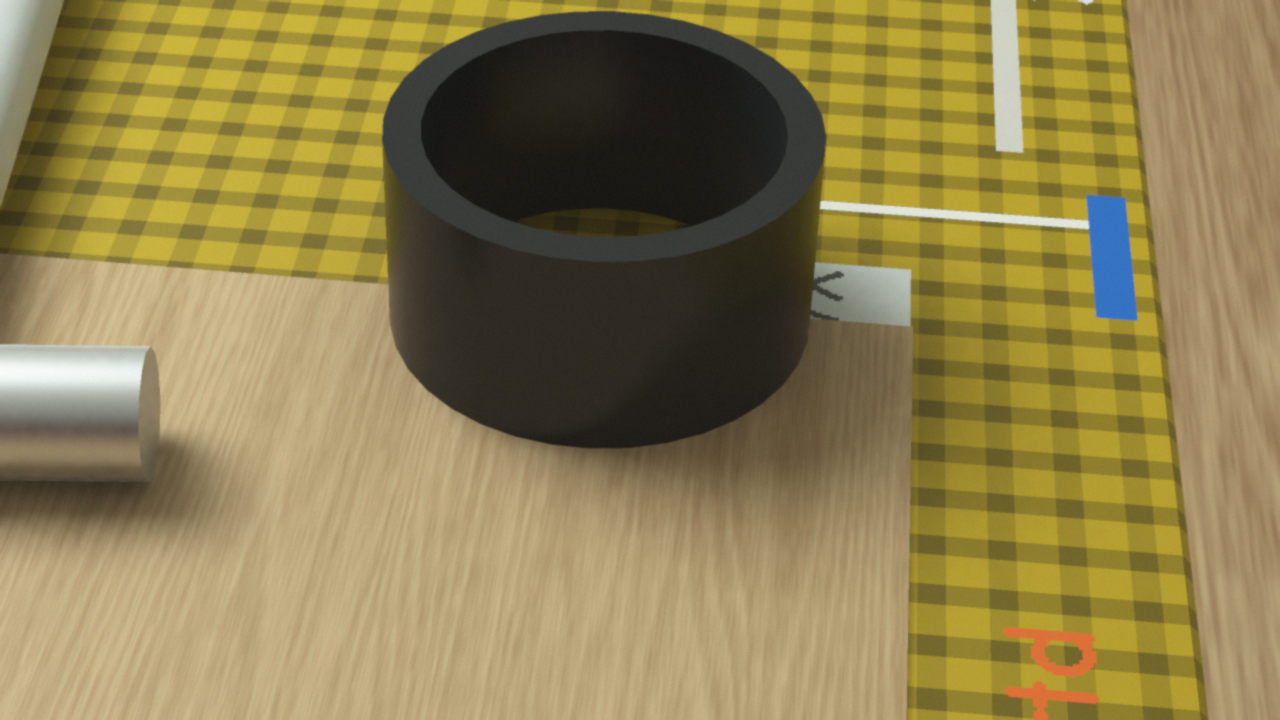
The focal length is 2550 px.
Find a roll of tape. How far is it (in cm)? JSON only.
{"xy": [601, 301], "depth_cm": 49.8}
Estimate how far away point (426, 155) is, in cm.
53.8
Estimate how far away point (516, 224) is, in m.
0.500
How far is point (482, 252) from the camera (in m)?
0.498
